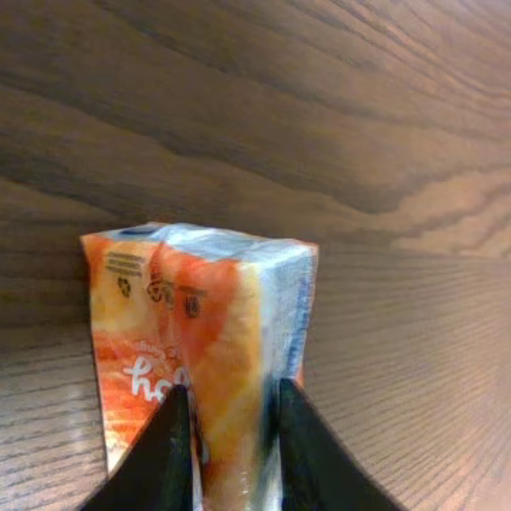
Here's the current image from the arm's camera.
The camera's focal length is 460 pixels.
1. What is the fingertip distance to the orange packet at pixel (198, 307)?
2.9 cm.
